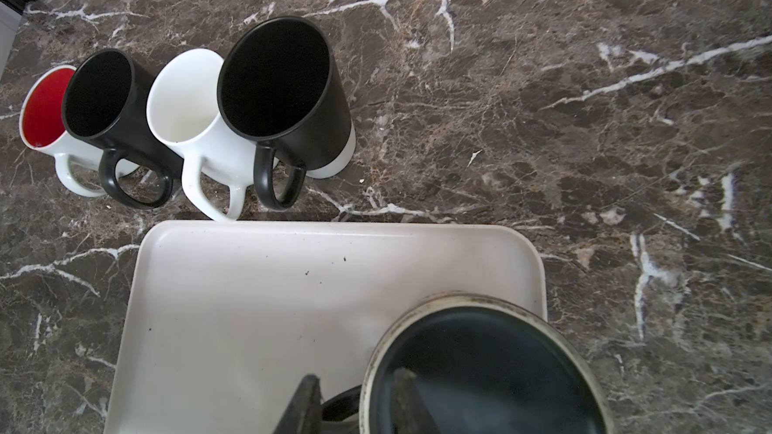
- If we cropped this photo down to only its right half, would the white mug located at (46, 137) still be in it?
A: yes
B: no
- B
- Suppose someone nudged the black mug located at (104, 102) closer to the gripper. In the camera's view, would it shift right or left?
A: right
B: left
- A
- Which side of the image, left or right, is farther from the black mug located at (104, 102)?
A: right
B: left
- A
